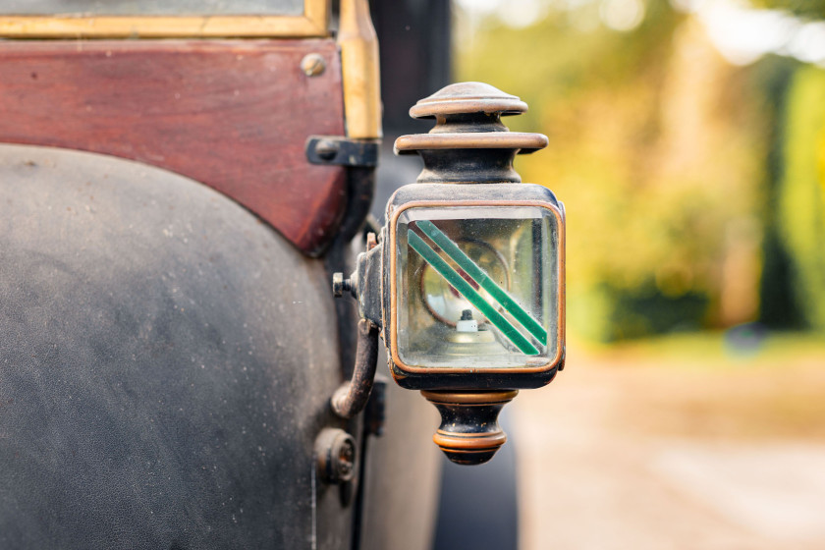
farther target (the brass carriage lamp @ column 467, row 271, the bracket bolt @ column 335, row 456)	the bracket bolt
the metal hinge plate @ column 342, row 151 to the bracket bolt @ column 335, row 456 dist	0.260 meters
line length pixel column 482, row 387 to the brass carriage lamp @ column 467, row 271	0.086 meters
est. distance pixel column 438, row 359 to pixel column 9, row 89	0.478 meters
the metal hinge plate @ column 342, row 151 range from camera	1.115 meters
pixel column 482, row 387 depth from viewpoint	0.931 meters
